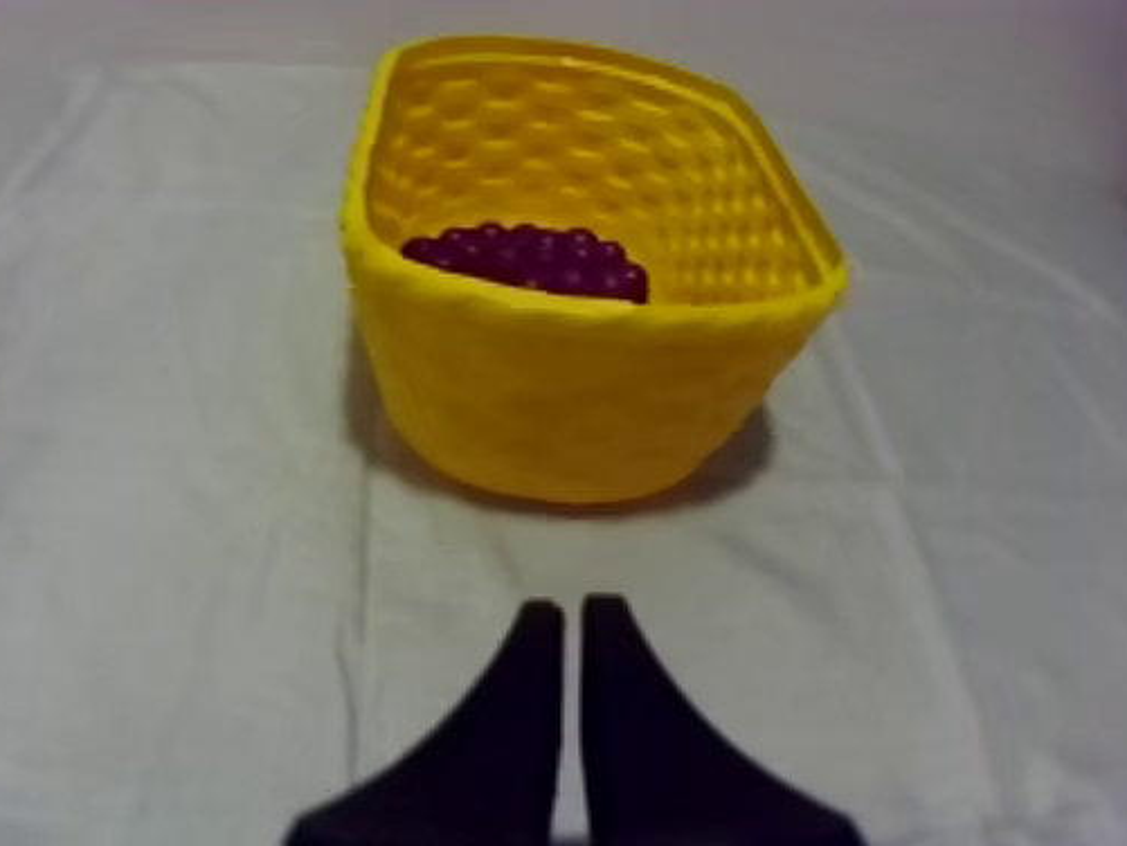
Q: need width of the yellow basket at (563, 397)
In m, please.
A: 0.159 m.
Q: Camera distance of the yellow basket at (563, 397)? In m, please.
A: 0.283 m.
